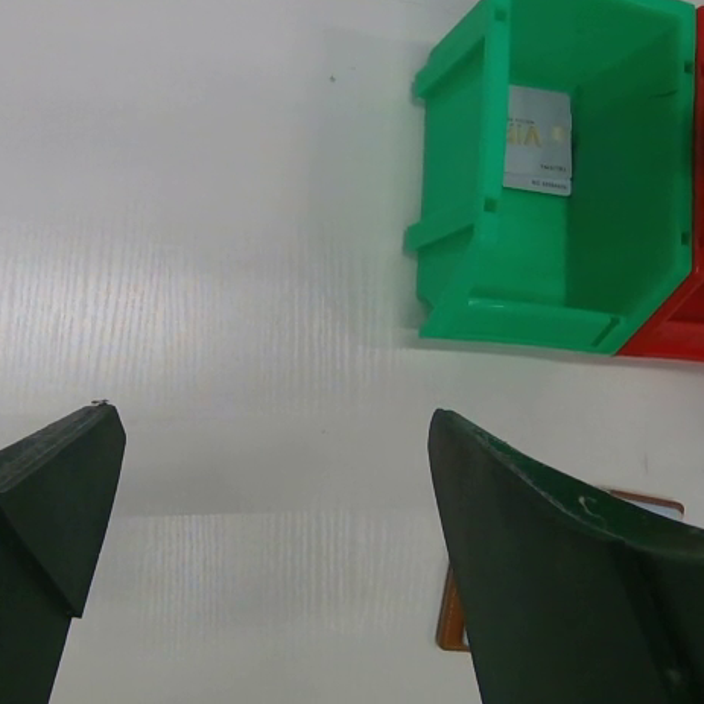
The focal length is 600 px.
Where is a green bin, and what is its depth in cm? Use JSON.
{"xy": [525, 268], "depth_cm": 35.2}
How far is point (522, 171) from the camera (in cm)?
35.0
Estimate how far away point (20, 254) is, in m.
0.28
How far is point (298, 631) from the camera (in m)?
0.31
